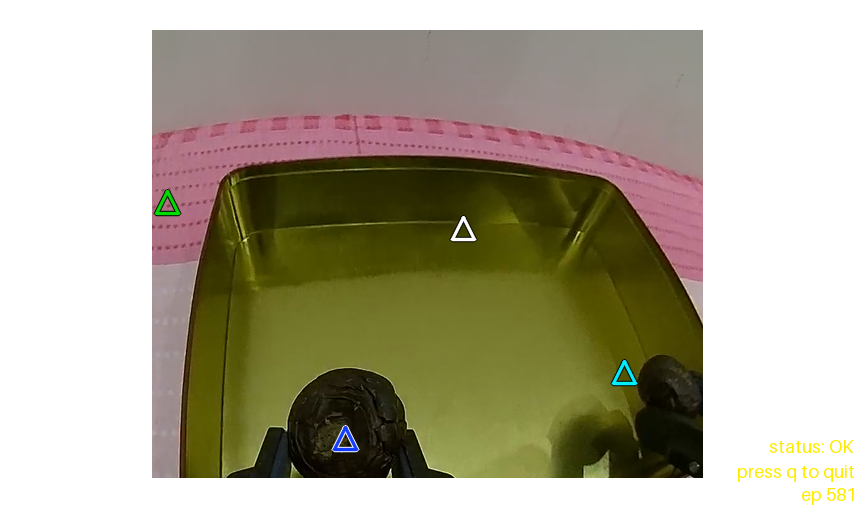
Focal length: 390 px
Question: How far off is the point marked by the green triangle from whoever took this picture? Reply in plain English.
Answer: Close to 0.218 meters.

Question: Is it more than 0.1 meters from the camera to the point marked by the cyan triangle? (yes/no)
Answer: Yes

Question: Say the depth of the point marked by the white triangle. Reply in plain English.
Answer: Maybe 0.243 meters.

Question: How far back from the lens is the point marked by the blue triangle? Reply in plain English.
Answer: Its depth is about 0.095 meters.

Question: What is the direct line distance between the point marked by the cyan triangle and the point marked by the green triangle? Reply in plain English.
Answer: Approximately 0.308 meters.

